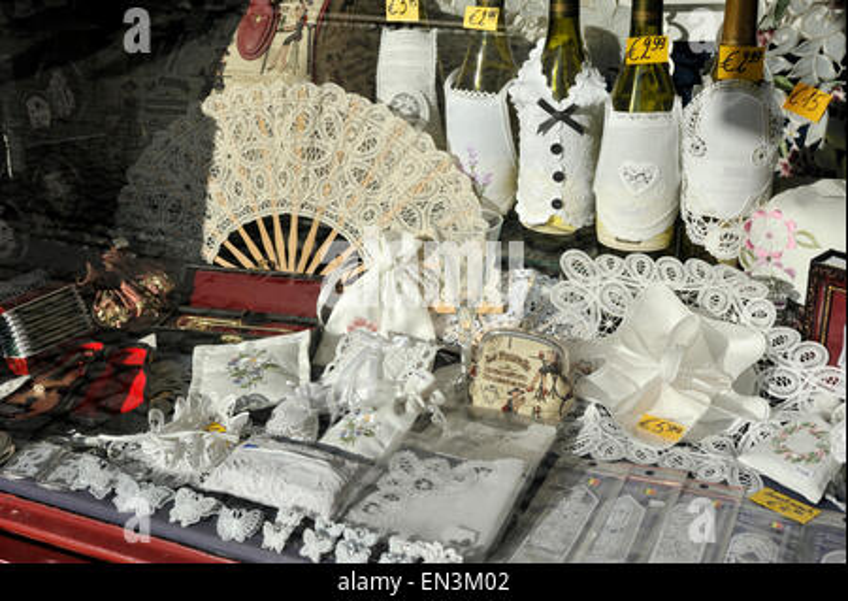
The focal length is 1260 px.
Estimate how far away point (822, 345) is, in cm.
104.2
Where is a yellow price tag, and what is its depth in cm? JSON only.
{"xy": [784, 505], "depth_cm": 97.4}
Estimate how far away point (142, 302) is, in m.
1.276
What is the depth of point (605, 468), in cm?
102.8
